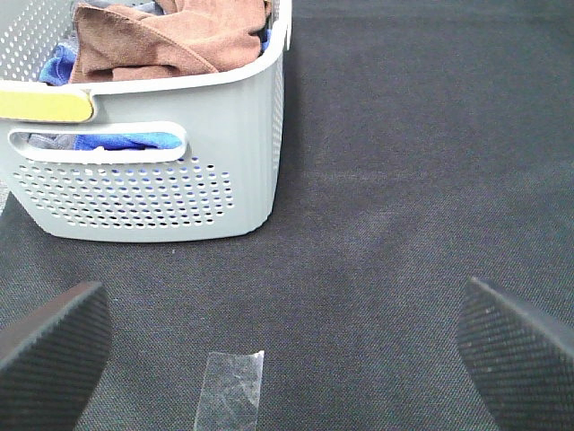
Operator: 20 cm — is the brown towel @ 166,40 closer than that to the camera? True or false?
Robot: false
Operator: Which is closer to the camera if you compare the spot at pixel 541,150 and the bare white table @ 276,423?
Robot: This photo doesn't show any bare white table.
